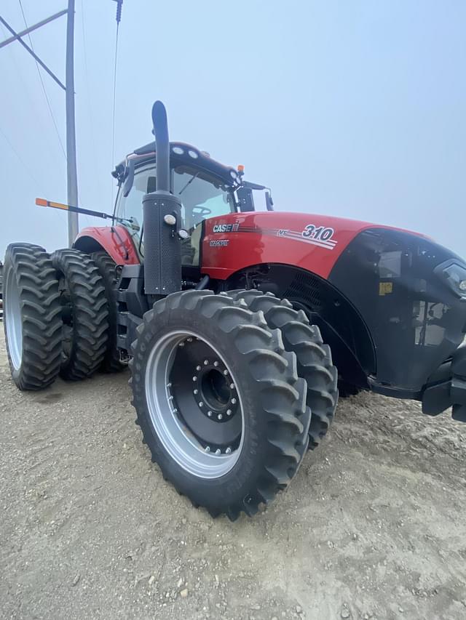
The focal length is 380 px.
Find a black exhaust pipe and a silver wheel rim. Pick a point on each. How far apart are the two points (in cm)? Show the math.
Black exhaust pipe: at (162, 220), depth ≈ 307.0 cm
Silver wheel rim: at (172, 419), depth ≈ 268.6 cm
Offset in the image plane ≈ 150.7 cm
Depth offset = 307.0 - 268.6 = 38.4 cm
Straight-line distance = sqrt(offset in the image plane^2 + depth offset^2) = sqrt(150.7^2 + 38.4^2) = 155.5 cm
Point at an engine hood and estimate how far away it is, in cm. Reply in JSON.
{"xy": [279, 240], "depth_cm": 287.6}
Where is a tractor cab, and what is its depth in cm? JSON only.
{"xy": [188, 186], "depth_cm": 383.7}
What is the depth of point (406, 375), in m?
2.53
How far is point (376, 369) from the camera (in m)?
2.65
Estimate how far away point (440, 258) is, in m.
2.46
